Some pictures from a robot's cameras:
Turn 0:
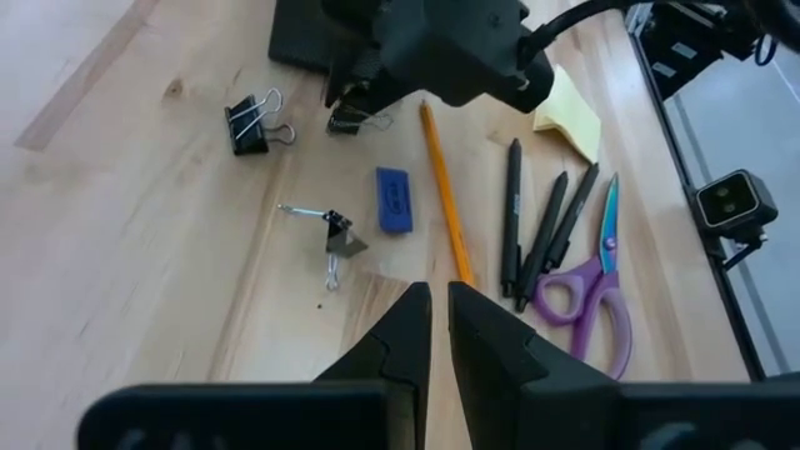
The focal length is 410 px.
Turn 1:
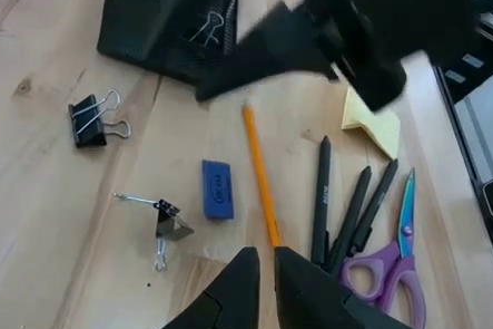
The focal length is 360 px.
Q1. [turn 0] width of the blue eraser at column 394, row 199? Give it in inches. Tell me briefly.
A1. 0.8 in or so.

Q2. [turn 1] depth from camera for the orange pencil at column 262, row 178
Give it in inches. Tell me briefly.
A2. Roughly 11.3 in from the viewpoint.

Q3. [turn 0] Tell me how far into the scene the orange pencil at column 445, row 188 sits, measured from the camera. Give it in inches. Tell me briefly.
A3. I'd say 11.2 in.

